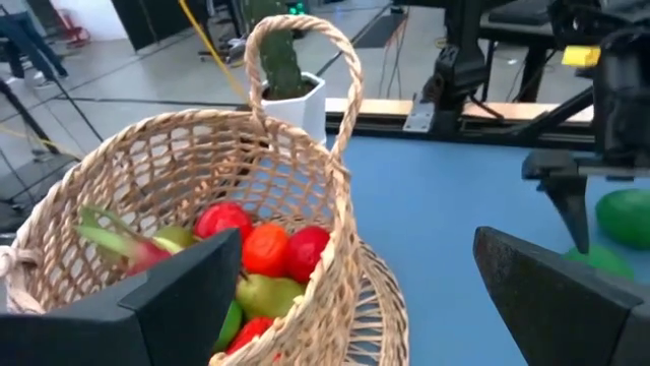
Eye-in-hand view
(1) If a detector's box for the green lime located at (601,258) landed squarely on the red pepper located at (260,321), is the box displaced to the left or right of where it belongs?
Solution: left
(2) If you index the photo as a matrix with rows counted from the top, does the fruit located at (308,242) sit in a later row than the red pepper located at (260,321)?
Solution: no
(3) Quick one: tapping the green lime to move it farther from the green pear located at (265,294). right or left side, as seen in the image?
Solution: left
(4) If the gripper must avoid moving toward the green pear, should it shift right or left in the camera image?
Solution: right
